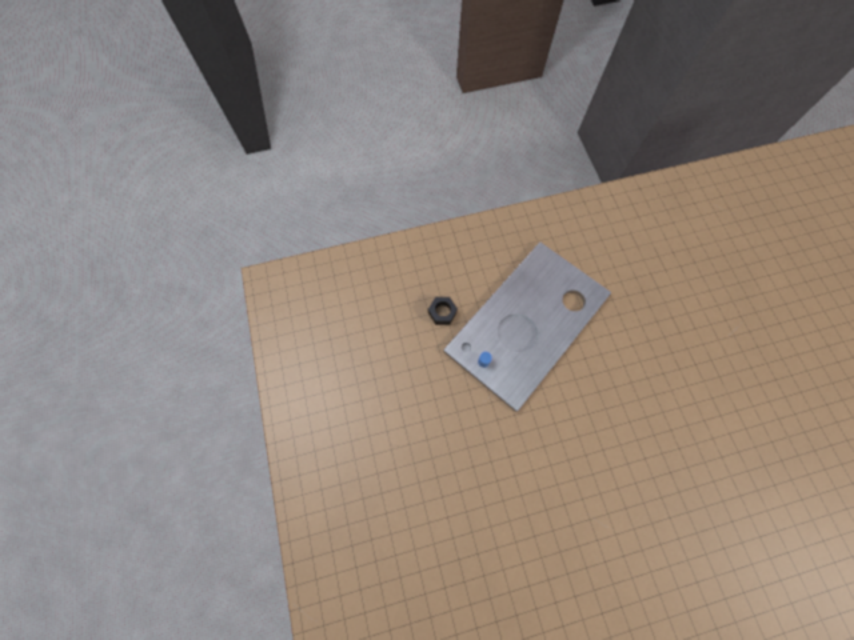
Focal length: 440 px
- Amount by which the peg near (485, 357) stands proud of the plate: 2 centimeters
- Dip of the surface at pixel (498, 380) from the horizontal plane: 0 deg
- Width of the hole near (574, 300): 3 centimeters
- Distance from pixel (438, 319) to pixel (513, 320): 10 centimeters
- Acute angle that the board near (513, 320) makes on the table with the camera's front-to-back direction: 41 deg
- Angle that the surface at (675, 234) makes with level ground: 0 deg
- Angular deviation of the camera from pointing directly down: 20 deg
